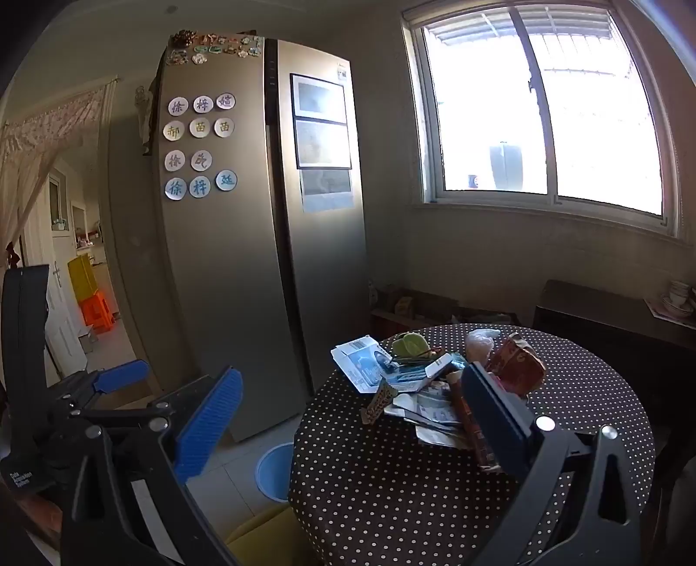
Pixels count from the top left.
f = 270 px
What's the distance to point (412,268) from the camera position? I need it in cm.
171.7 cm
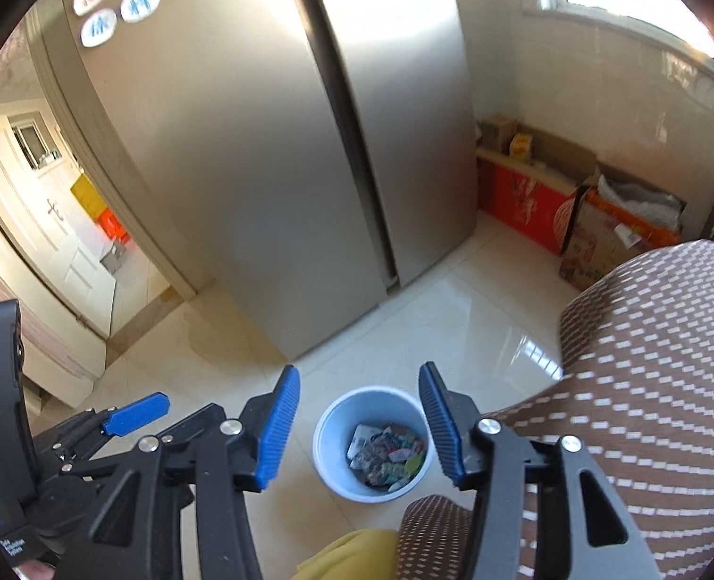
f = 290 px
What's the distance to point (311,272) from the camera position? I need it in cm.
84.8 cm
